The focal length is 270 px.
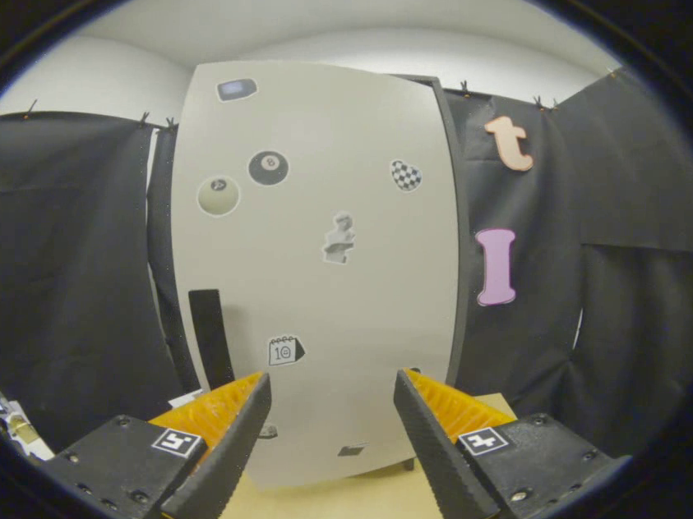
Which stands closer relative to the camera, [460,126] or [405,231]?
[405,231]

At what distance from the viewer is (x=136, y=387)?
0.725 meters

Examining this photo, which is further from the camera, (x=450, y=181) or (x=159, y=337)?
(x=159, y=337)

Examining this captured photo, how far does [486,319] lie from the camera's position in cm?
86.2

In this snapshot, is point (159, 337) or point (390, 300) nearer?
point (390, 300)

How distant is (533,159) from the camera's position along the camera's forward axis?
2.597 ft

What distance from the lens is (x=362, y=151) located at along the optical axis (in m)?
0.315

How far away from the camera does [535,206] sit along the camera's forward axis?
31.78 inches

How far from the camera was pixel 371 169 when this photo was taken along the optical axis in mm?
322

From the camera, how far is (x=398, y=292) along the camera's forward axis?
1.138 feet

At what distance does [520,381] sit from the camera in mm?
826

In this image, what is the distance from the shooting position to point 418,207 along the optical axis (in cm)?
34.8

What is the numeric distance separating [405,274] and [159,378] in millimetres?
1174

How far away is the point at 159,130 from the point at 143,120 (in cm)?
13.4

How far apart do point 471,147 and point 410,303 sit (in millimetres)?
847

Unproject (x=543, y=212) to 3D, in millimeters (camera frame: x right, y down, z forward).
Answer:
(775, -221, 800)

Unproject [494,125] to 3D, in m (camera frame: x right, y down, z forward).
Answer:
(0.619, -0.636, 0.816)

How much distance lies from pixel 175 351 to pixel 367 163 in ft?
3.834

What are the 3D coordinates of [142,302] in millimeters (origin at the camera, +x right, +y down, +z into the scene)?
(-850, 198, 853)

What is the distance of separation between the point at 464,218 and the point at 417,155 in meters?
0.125

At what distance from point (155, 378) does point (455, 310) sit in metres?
1.205
